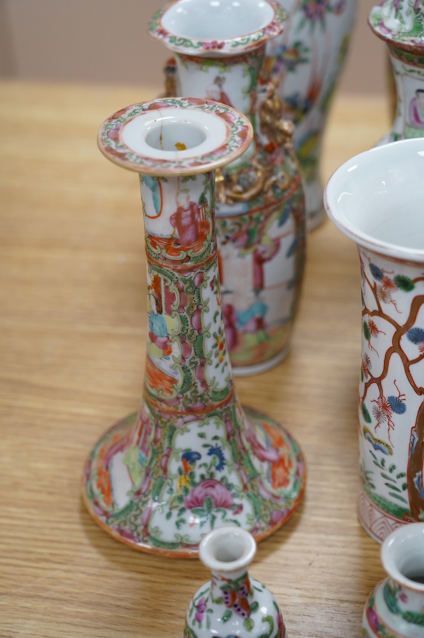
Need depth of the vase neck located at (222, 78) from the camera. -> about 69.4 centimeters
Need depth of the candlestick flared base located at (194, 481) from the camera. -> about 66.0 centimeters
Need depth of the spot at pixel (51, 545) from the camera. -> about 67.5 centimeters
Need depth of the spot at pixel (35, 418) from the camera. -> about 75.7 centimeters
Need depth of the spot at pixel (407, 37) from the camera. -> about 66.6 centimeters
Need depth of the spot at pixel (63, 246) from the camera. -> about 90.7 centimeters
